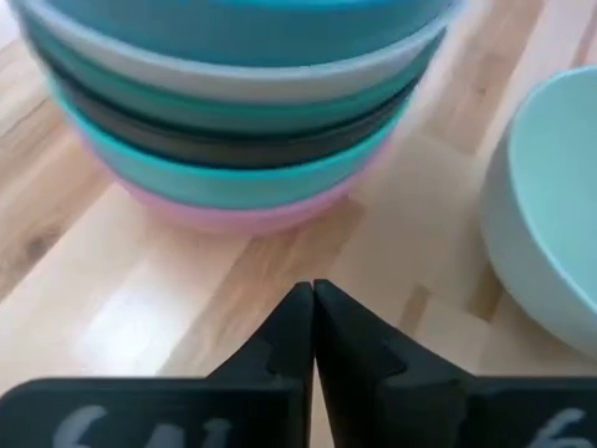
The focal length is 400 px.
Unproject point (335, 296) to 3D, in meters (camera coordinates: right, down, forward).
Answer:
(0.008, 0.017, 0.094)

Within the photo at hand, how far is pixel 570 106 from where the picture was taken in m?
0.208

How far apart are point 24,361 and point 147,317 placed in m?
0.059

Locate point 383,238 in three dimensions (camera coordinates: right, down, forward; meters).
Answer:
(0.048, 0.008, 0.233)

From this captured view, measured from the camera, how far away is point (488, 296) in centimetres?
22.6

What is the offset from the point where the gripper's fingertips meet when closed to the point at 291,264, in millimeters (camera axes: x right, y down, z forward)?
(-7, 2, 109)

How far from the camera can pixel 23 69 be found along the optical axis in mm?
255

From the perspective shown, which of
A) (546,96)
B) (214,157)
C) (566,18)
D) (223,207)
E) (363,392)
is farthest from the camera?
(566,18)

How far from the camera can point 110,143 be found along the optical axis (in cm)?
13.4

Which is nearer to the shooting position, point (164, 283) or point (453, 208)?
point (164, 283)

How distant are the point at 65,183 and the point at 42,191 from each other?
13 mm

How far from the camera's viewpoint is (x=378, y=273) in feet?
0.733

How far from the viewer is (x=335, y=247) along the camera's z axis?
227 mm

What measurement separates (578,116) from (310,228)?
0.487 feet

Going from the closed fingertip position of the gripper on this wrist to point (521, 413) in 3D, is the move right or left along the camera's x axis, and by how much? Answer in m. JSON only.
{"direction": "right", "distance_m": 0.017}

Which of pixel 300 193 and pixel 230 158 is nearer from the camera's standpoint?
pixel 230 158

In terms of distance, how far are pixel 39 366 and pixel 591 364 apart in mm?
277

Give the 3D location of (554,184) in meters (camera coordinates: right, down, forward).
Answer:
(0.139, -0.021, 0.227)

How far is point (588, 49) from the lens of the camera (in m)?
0.328

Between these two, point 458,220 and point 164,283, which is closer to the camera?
point 164,283

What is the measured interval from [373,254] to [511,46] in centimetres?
21.6

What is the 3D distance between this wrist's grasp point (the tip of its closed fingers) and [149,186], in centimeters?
7.8

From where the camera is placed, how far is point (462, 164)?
0.263 m

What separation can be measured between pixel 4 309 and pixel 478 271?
0.251 metres

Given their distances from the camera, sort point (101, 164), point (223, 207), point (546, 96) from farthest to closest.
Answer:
point (101, 164)
point (546, 96)
point (223, 207)

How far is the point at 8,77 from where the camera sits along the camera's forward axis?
0.251m

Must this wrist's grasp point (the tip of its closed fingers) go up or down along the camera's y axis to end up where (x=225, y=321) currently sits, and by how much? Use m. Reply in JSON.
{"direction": "down", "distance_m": 0.029}
